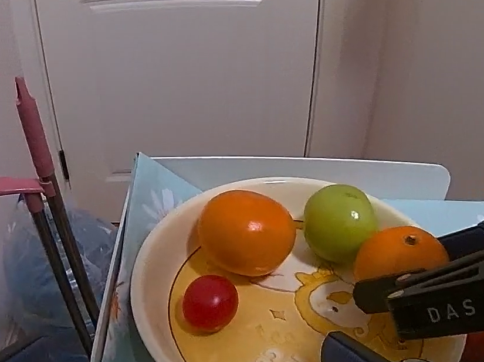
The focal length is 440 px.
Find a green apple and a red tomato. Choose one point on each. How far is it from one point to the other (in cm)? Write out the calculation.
Green apple: pixel (338, 212), depth ≈ 26.2 cm
Red tomato: pixel (211, 299), depth ≈ 23.9 cm
Offset in the image plane ≈ 9.6 cm
Depth offset = 26.2 - 23.9 = 2.3 cm
Distance = √(offset in the image plane² + depth offset²) = √(9.6² + 2.3²) = 9.9 cm
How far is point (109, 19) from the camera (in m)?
1.05
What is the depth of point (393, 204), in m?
0.34
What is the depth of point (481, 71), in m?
0.61
